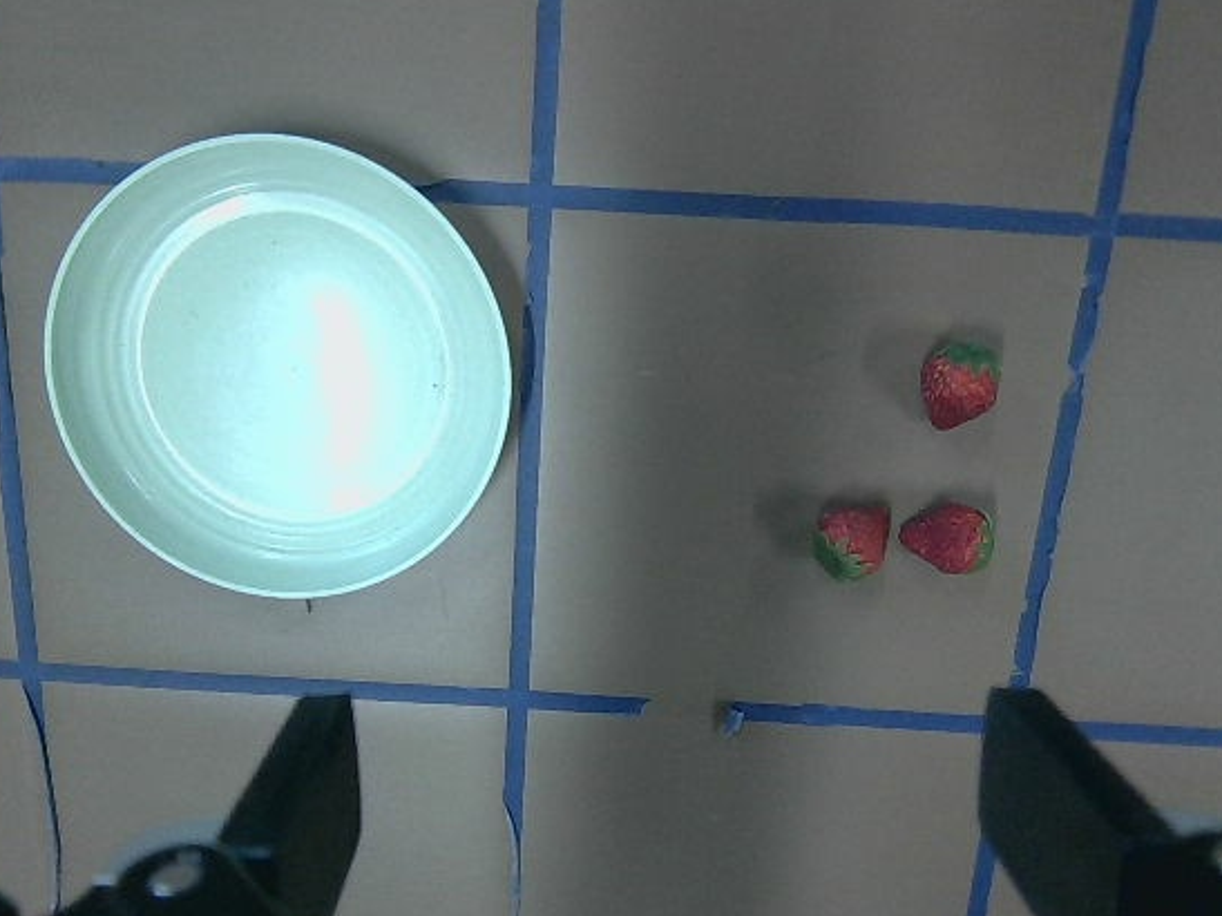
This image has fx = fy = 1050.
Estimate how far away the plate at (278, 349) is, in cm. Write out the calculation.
True span ≈ 19.4 cm
Edge pixels: (107, 196), (445, 534)
Span in the image = √((445 - 107)² + (534 - 196)²) = 478 px
Distance from the camera = focal length · true span / span in the image = 1050 · 19.4 / 478 = 42.6 cm
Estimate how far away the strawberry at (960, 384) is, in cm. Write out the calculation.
True span ≈ 3.3 cm
Edge pixels: (960, 342), (960, 423)
Span in the image = 423 - 342 = 81 px
Distance from the camera = focal length · true span / span in the image = 1050 · 3.3 / 81 = 42.8 cm
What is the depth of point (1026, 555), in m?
0.478
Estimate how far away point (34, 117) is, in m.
0.435
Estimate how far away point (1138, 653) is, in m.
0.491
